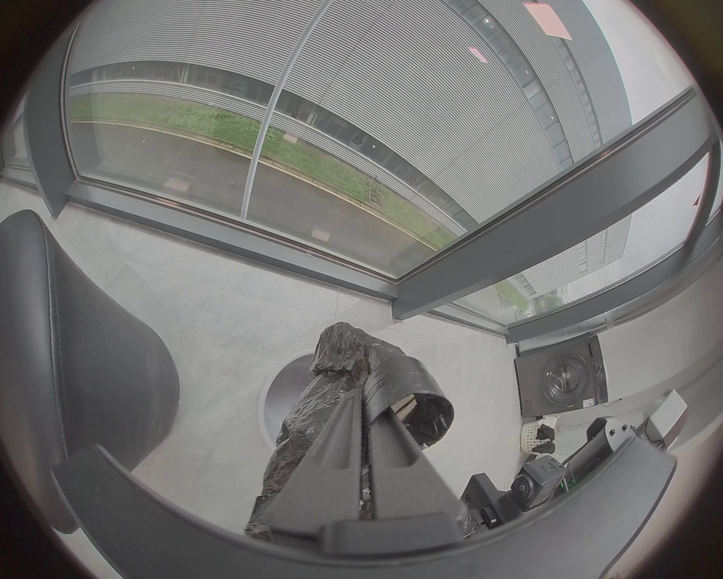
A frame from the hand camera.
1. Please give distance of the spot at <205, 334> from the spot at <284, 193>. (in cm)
approximately 42.6 cm
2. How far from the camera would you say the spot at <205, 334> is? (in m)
approximately 0.421 m
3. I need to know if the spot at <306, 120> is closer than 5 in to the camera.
nope
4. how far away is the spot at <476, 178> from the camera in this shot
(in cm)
approximately 40.4 cm
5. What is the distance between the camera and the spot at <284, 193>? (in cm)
approximately 46.5 cm
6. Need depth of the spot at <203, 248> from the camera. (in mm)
approximately 483 mm
